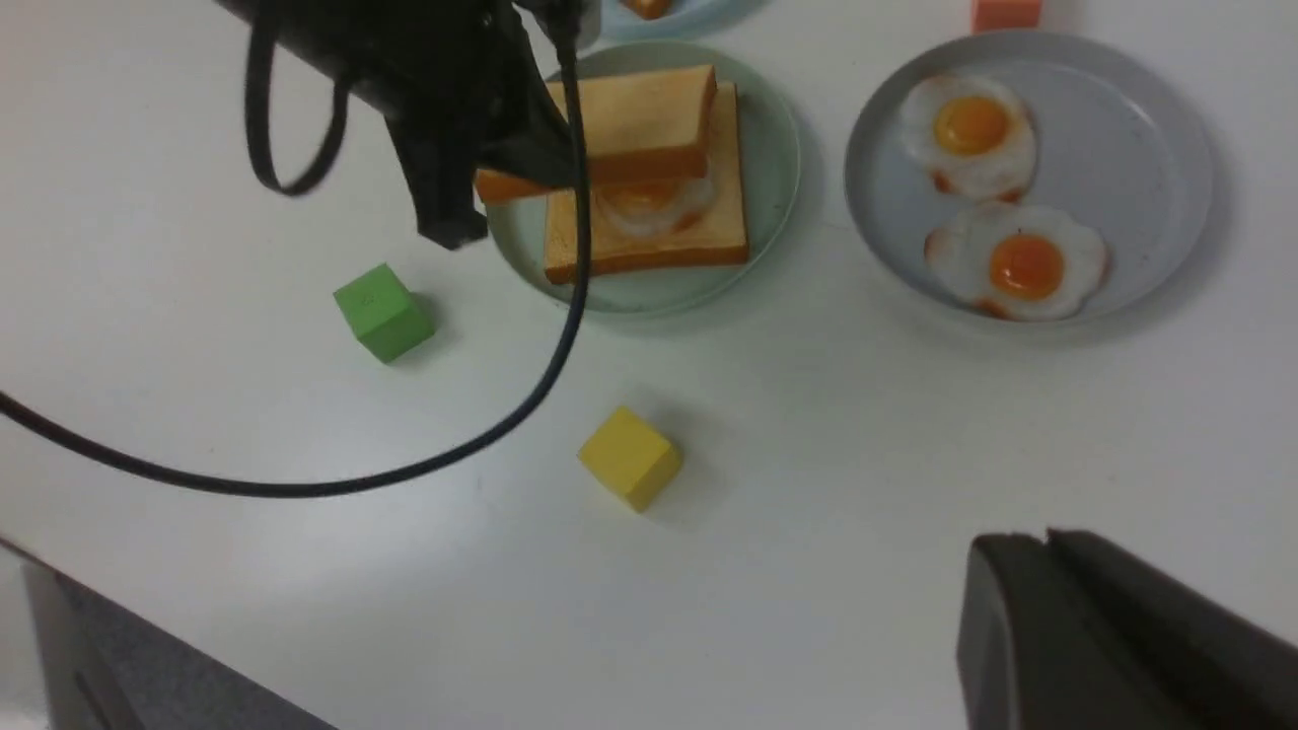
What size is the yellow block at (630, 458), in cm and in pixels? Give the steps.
Actual span ≈ 4.5 cm
Opposite edges: (598, 429), (662, 487)
Span in pixels = √((662 - 598)² + (487 - 429)²) = 86 px
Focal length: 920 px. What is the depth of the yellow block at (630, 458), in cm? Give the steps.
Distance = focal length × actual span / span in pixels = 920 × 4.5 / 86 = 48.1 cm
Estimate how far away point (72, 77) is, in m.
0.664
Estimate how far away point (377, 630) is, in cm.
47.4
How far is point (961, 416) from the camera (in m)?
0.471
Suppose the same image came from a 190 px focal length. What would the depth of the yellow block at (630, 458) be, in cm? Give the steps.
Distance = focal length × actual span / span in pixels = 190 × 4.5 / 86 = 9.9 cm
